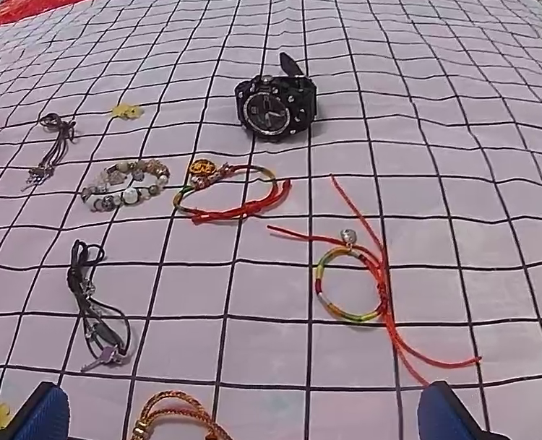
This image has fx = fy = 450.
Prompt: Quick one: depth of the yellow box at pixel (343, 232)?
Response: no yellow box in this image

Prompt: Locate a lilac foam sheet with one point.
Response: not in the image

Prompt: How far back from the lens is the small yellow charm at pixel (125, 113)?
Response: around 40.8 centimetres

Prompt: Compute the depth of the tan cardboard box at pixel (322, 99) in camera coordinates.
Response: not in view

